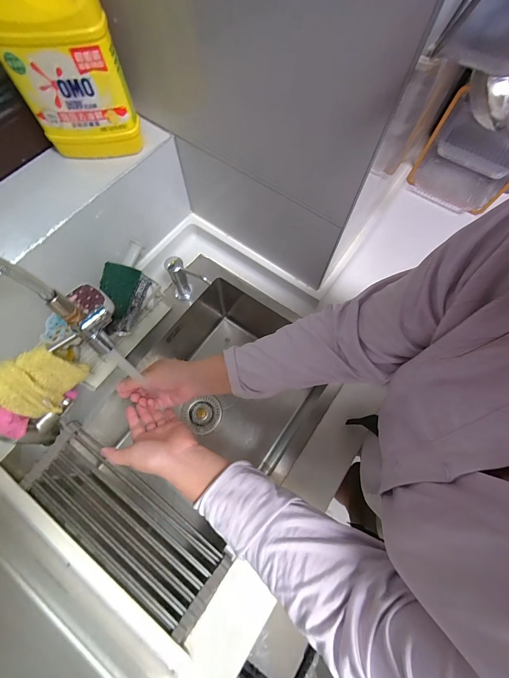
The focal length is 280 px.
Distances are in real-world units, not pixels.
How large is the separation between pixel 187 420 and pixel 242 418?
5.86 inches

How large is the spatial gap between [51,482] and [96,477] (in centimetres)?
7.9

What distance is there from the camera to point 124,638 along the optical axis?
42.5 centimetres

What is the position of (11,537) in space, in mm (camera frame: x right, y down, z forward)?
(-404, 330, 473)

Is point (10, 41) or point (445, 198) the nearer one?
point (10, 41)

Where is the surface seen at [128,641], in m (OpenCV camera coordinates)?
(-0.187, 0.452, 0.425)

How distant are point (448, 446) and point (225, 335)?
2.187 feet

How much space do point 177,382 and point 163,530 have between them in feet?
0.91

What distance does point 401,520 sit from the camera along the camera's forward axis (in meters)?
0.26

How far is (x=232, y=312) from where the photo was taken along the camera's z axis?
86.4 cm

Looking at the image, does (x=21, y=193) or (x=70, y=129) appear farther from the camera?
(x=21, y=193)

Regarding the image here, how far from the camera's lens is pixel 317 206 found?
530 millimetres

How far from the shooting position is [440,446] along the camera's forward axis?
0.831ft

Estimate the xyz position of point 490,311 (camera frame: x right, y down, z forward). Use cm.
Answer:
(16.4, -1.9, 19.8)

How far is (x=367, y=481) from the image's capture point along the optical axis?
1.423ft

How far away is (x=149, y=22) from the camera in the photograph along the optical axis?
1.302ft

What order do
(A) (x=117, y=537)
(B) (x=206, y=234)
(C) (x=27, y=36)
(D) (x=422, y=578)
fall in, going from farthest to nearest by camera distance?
(B) (x=206, y=234) > (A) (x=117, y=537) > (C) (x=27, y=36) > (D) (x=422, y=578)

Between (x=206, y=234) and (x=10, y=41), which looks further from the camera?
(x=206, y=234)

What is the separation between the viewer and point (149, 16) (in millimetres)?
389

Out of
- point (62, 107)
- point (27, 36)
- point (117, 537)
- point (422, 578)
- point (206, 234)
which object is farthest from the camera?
point (206, 234)

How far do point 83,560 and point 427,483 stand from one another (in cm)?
53.6

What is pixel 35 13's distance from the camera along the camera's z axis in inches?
13.08

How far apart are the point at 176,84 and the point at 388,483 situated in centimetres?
66.7
